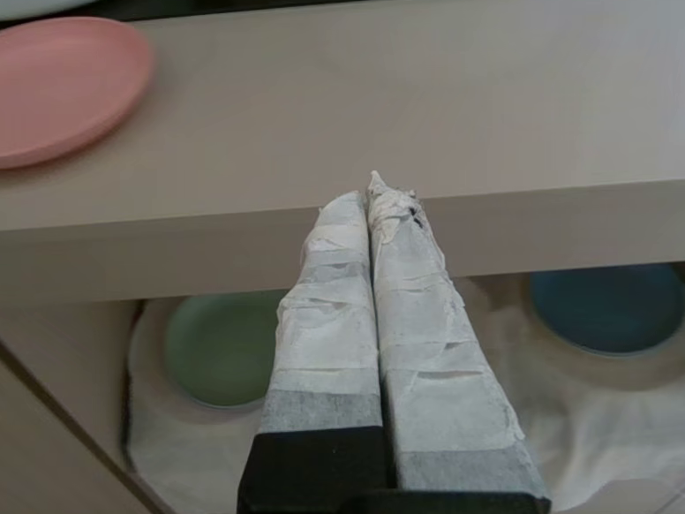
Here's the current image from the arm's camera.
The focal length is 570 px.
Query: is the surface at (x=237, y=66) more distant from the lens than the blue plate at (x=605, y=308)
Yes or no?
Result: no
Query: Would the surface at (x=501, y=193) be farther from the viewpoint than the green plate at (x=217, y=350)? Yes or no?
Result: no
Query: What's the distance to the surface at (x=670, y=450) from the camera position? (in m) Just the number.
Result: 0.728
